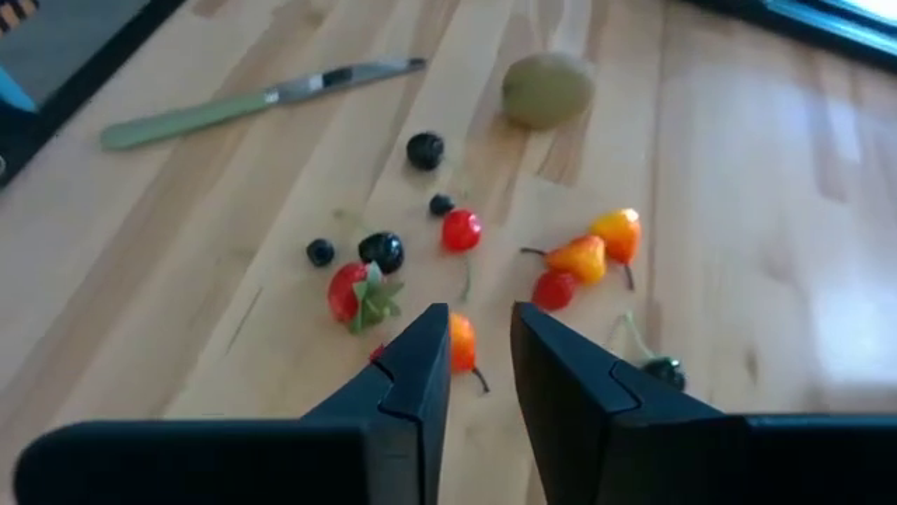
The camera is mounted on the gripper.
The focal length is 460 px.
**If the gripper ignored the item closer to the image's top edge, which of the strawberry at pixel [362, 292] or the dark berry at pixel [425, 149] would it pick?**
the strawberry

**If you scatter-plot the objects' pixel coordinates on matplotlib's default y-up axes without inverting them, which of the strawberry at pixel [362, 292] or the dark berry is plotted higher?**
the strawberry

